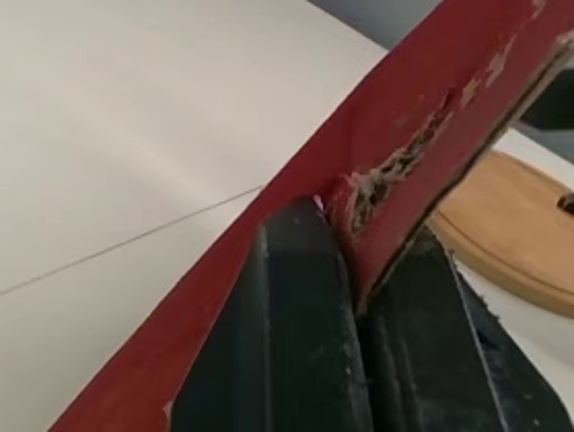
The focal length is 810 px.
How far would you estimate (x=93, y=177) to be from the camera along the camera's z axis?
0.416 m

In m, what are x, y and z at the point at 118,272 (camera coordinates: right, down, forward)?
(-0.076, 0.025, 0.364)

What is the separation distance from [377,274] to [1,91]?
0.419 m

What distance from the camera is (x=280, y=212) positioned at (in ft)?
0.265

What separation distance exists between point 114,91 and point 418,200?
17.68 inches

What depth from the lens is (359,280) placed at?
0.073 metres

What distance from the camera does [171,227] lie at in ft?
1.339

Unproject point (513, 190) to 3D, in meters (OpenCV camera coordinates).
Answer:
(0.162, -0.019, 0.589)

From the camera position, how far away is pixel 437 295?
0.072 m

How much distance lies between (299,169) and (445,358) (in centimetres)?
3.9

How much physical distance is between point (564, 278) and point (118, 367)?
0.431 m

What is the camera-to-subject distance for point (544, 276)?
0.501m

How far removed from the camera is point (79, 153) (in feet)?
1.405

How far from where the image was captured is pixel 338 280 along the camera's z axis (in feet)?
0.233

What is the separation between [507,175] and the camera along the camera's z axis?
605mm

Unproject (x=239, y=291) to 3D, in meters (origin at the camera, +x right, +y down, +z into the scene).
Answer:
(-0.004, 0.006, 0.071)
